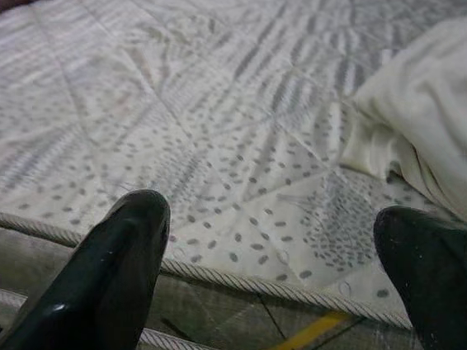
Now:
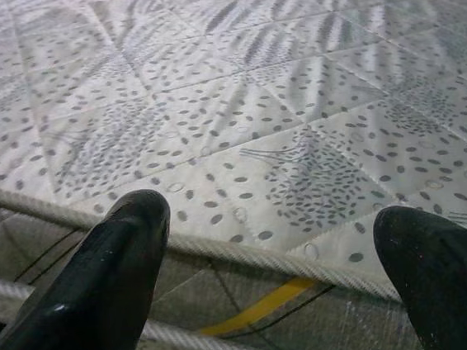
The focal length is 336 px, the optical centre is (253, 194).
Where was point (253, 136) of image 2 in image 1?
[286, 182]
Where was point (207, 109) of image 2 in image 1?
[243, 156]
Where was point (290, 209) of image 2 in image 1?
[324, 251]
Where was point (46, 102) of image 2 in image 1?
[103, 151]
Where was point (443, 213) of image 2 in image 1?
hidden
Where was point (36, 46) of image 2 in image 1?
[86, 95]
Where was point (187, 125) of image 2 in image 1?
[228, 171]
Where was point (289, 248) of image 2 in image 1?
[325, 286]
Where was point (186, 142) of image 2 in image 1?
[229, 188]
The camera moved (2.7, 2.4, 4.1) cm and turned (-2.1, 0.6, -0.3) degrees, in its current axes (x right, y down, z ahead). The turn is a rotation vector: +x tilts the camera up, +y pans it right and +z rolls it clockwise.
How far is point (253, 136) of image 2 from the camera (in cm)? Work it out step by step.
Same point in image 1: (286, 182)
Lens distortion: small
Without the rotation = (286, 182) rotated by (2.1, -0.6, 0.3) degrees = (283, 170)
Parallax in y = 170 − 136 = 34 px
Pixels from centre = 170 − 194 = -24 px
Depth = (focal length × move down − pixels from centre × move ahead) ÷ parallax = (336 × 2.4 − (-24) × 4.1) ÷ 34 = (806.4 − (-98.4)) ÷ 34 = 904.8 ÷ 34 = 26.6 cm
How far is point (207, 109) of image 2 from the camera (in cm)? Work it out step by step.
Same point in image 1: (243, 156)
Lens distortion: small
Without the rotation = (243, 156) rotated by (2.1, -0.6, 0.3) degrees = (240, 143)
Parallax in y = 143 − 109 = 34 px
Pixels from centre = 143 − 194 = -51 px
Depth = (focal length × move down − pixels from centre × move ahead) ÷ parallax = (336 × 2.4 − (-51) × 4.1) ÷ 34 = (806.4 − (-209.1)) ÷ 34 = 1015.5 ÷ 34 = 29.9 cm
